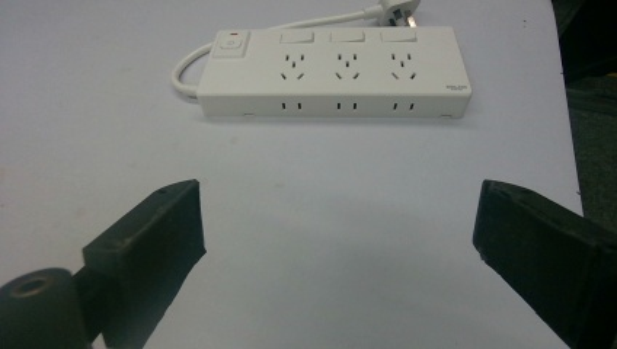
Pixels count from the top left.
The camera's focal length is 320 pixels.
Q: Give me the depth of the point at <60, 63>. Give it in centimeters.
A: 32.4 centimeters.
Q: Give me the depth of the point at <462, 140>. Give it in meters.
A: 0.239 meters.
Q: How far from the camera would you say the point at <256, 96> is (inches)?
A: 9.7 inches.
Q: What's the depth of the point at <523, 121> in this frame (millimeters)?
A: 245 millimeters.
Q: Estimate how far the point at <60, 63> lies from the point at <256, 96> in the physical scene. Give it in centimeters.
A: 23.5 centimeters.
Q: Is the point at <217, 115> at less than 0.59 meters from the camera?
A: Yes.
